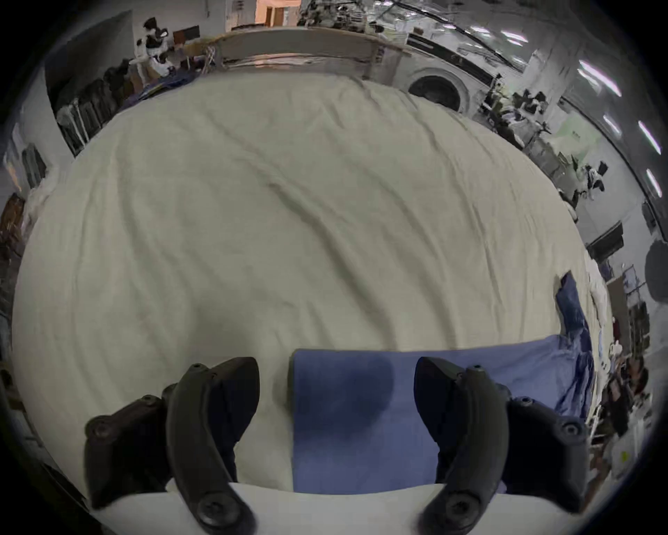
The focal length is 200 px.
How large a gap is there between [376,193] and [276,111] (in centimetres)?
21.9

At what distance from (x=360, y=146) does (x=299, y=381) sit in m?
0.267

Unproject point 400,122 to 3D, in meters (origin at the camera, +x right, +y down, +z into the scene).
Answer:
(0.124, -0.273, 0.295)

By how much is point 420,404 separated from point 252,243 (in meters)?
0.157

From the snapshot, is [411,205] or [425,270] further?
[411,205]

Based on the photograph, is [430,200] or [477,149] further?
[477,149]

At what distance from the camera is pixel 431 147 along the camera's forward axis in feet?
0.899

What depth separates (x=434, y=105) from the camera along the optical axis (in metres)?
0.441

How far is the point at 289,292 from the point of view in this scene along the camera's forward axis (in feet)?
0.458

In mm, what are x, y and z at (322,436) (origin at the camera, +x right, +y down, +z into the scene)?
(-8, 117, 105)

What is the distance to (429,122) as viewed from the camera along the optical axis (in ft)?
1.100

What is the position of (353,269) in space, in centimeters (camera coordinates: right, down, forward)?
(1.5, 0.1, 15.6)

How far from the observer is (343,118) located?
259 mm

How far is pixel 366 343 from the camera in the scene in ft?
0.448

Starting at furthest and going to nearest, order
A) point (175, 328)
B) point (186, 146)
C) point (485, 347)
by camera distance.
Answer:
point (186, 146), point (485, 347), point (175, 328)

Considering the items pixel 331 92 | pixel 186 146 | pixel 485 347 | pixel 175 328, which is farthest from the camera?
pixel 331 92

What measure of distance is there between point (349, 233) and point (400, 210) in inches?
2.64

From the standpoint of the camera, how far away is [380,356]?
134 mm

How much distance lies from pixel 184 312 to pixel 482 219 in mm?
348

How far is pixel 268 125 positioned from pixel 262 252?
0.199m

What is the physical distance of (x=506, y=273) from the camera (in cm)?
19.6

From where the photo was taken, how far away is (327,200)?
0.179 m

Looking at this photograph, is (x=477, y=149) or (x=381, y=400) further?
(x=477, y=149)
